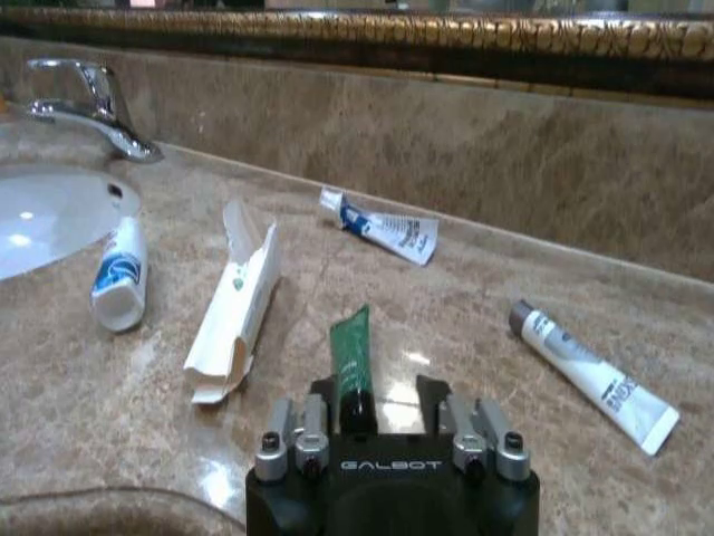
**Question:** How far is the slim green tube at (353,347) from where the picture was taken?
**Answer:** 25.6 centimetres.

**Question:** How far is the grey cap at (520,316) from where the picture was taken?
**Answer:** 29.8 centimetres.

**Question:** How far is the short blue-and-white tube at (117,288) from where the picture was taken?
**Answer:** 29.4 centimetres.

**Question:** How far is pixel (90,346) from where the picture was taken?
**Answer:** 29.6 centimetres.

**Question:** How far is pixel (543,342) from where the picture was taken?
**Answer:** 28.0 centimetres.

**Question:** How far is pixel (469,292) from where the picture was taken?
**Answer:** 34.8 centimetres.

